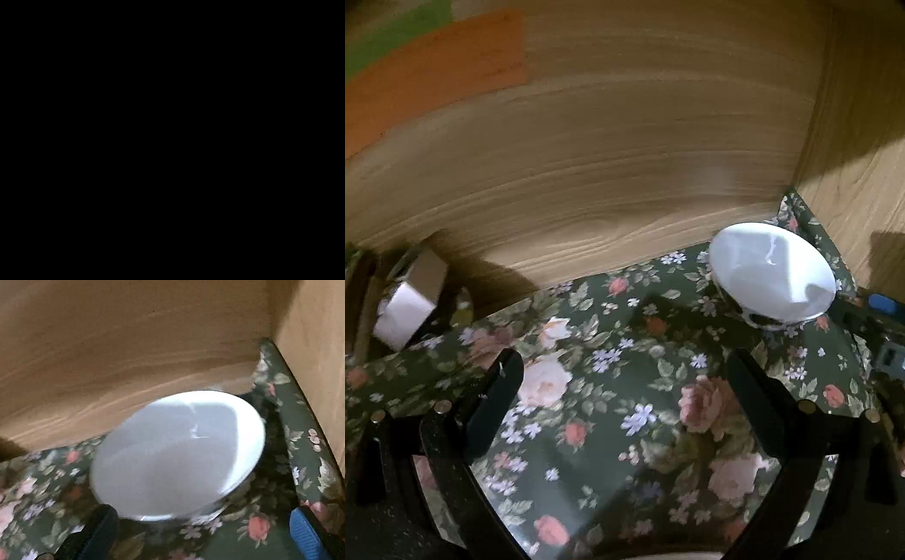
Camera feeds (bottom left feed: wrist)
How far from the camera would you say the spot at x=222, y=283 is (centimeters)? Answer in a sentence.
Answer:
It's about 21.0 cm away.
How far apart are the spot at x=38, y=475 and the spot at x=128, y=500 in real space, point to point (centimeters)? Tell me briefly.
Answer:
~17.8 cm
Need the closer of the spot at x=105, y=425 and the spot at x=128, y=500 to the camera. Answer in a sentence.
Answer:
The spot at x=128, y=500 is nearer the lens.
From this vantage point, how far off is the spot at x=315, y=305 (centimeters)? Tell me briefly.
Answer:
Close to 13.3 cm.
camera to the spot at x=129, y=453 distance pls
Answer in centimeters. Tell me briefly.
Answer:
About 23.7 cm.
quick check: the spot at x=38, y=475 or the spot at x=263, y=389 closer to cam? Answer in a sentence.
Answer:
The spot at x=263, y=389 is nearer the lens.
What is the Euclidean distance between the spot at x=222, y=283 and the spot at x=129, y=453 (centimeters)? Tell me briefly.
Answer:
Close to 18.6 cm.
